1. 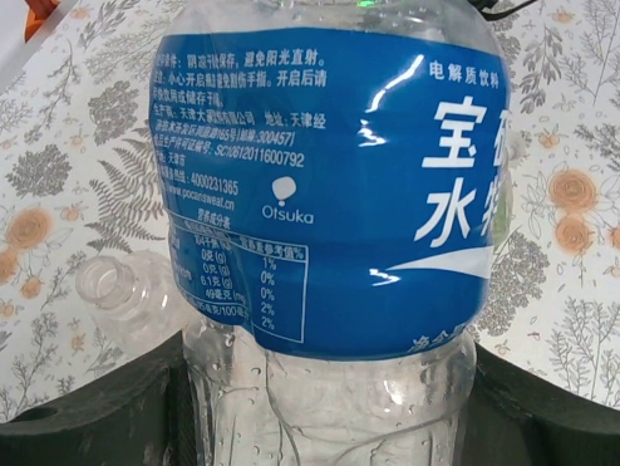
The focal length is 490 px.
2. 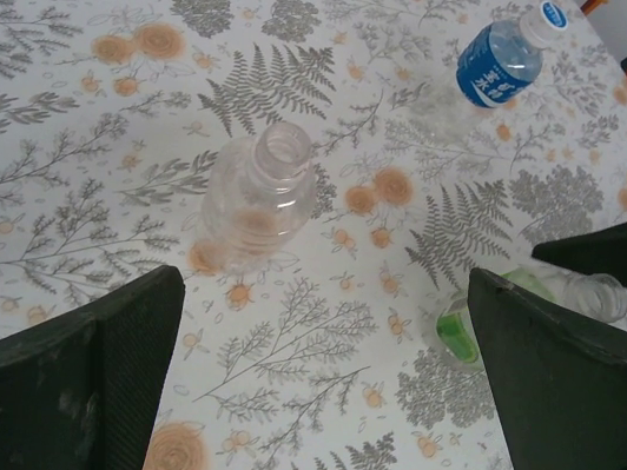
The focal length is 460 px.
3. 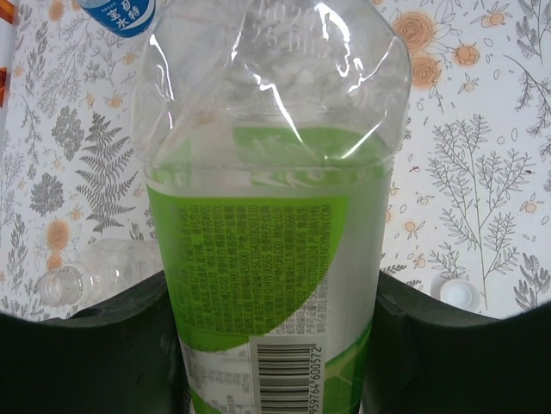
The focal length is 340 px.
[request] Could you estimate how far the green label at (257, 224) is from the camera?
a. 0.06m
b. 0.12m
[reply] a
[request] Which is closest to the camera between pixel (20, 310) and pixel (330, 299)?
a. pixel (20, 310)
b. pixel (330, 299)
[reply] b
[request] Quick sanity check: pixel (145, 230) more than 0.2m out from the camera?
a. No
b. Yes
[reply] b
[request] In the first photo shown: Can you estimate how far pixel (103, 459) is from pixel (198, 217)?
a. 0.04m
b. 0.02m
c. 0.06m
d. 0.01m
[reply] a
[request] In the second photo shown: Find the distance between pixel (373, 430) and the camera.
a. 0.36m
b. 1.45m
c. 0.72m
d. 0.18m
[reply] a
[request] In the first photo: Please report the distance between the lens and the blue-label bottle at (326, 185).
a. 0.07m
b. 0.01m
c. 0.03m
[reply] a
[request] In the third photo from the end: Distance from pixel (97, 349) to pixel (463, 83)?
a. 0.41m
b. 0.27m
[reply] a
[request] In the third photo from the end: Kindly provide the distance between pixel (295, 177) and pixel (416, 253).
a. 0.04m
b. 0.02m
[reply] b
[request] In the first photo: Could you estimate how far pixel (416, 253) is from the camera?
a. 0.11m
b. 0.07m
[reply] b
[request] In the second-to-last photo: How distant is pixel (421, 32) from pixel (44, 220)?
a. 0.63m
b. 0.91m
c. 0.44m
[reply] c
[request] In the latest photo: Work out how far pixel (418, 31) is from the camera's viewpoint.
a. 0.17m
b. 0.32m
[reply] b
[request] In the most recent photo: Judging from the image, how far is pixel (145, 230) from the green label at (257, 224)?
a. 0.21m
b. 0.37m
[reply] b
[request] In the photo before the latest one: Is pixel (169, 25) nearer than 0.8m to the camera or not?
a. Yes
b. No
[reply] a
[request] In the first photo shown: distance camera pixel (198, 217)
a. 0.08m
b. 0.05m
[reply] a
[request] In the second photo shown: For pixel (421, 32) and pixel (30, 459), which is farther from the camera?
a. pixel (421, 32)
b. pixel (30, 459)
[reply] a
